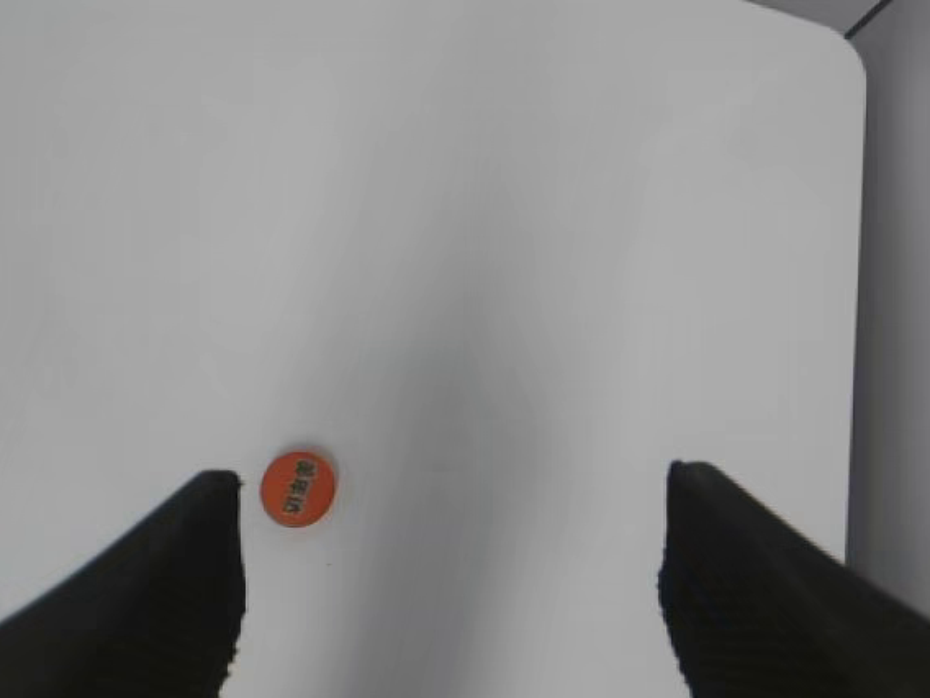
how much left or right till im lined up with the cap
Report lengths in inches. Estimate: 2.2 inches left.
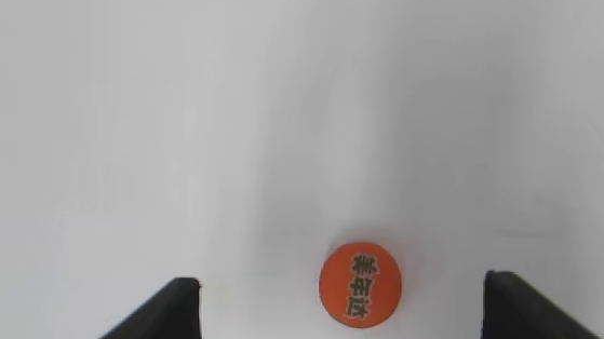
how much left or right till im lined up with the cap seen at [362, 283]
Report lengths in inches. Estimate: 0.3 inches right.
